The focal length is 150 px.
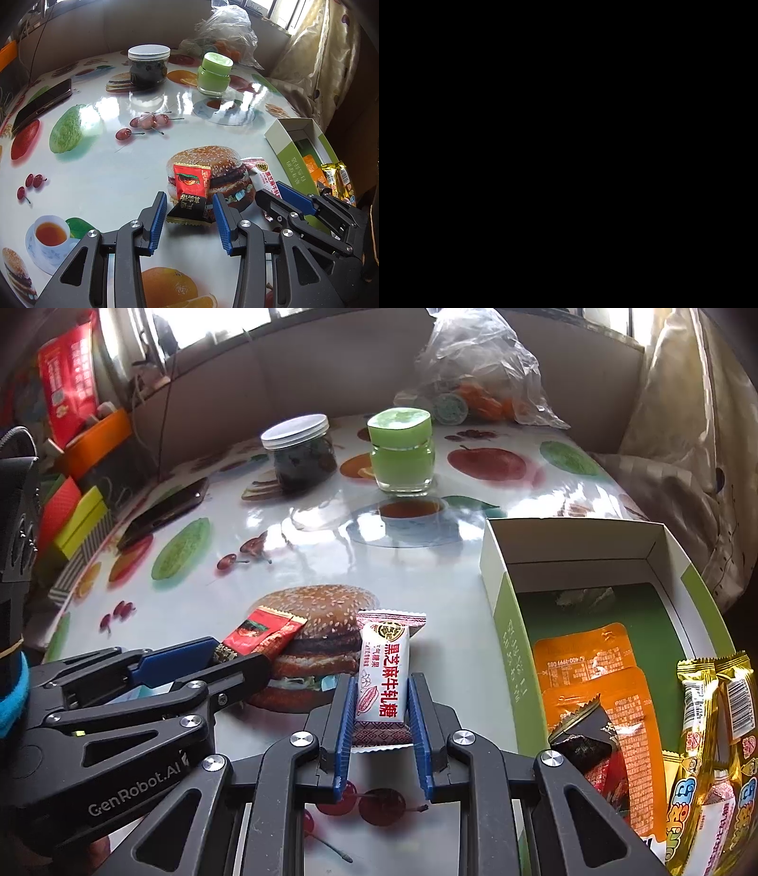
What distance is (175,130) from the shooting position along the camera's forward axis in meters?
0.17

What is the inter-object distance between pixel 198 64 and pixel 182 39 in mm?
177

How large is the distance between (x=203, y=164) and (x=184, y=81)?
0.17 meters

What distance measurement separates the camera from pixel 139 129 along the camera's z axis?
0.535ft

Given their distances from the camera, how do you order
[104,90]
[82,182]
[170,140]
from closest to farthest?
1. [82,182]
2. [170,140]
3. [104,90]

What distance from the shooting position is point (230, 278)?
0.315ft

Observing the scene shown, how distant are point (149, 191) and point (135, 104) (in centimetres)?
12.8

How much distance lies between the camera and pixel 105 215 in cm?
10.8

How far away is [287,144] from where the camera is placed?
0.16 m

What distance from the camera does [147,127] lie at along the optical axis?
0.17 metres

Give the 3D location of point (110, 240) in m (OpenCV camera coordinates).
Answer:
(-0.044, 0.046, 0.065)

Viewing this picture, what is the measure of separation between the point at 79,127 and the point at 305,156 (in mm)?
331

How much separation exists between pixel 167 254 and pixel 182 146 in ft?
0.37

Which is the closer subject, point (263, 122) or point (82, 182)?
point (82, 182)

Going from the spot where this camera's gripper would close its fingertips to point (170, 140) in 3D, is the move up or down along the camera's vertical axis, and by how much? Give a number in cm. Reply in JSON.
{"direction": "up", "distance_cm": 5.6}

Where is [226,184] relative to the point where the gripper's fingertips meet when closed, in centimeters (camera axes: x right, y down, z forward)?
(4.0, -0.9, 1.5)

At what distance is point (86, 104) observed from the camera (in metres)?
0.17

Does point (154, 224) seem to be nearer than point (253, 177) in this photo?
Yes

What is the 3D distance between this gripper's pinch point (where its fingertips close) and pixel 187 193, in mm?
16

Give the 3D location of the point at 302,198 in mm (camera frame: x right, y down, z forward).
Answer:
(111, 38, 106)

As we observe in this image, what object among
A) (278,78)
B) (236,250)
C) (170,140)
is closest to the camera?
(236,250)

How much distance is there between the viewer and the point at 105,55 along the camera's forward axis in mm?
283

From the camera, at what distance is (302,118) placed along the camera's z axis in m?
0.19

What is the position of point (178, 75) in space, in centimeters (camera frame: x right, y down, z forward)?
(-1.9, -16.1, 24.9)

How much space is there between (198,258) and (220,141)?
13.1 centimetres

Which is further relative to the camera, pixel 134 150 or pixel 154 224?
pixel 134 150

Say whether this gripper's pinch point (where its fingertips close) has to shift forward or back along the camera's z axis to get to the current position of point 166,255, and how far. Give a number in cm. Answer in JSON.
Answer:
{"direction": "back", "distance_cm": 2.9}
